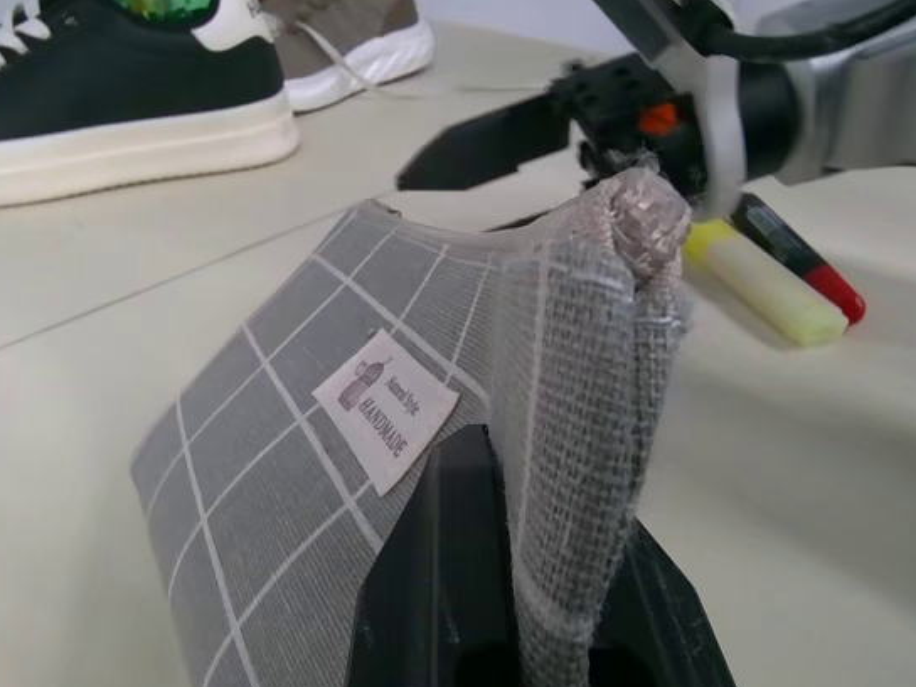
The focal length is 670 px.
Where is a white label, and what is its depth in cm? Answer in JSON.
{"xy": [383, 399], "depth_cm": 13.4}
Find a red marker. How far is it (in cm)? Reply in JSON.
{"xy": [753, 218], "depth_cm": 36.9}
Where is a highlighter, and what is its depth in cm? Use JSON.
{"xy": [802, 315], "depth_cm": 30.0}
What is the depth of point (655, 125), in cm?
23.8
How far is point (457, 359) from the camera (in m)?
0.12
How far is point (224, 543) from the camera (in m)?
0.15
